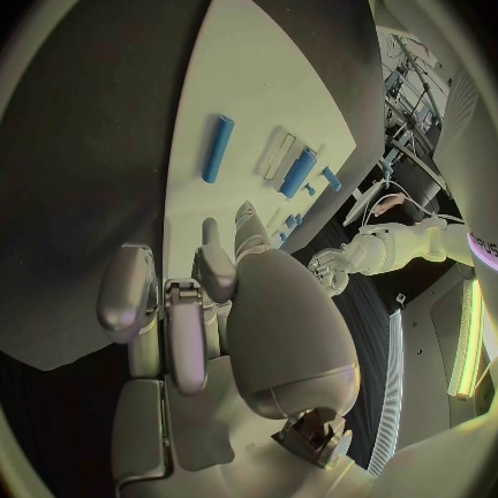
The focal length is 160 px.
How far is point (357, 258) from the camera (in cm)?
33.9
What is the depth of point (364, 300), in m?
1.85
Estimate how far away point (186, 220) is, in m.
0.18
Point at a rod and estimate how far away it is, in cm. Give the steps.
Pixel: (217, 146)
Opposite edges: (205, 181), (227, 116)
Apparent span = sqrt((227 - 205)^2 + (181 - 116)^2) = 69 px
Physical span ≈ 5.0 cm
Distance = focal length * physical span / apparent span = 160 * 5.0 / 69 = 11.6 cm
